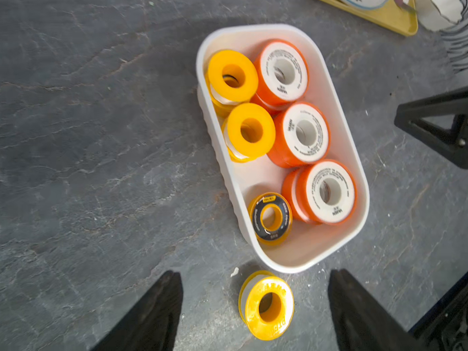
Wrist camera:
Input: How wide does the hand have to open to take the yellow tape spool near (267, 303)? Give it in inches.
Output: 2.4
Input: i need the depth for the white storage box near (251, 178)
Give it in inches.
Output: 11.2
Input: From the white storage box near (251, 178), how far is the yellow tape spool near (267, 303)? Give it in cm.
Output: 13.5
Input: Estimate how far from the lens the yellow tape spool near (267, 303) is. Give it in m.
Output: 0.262
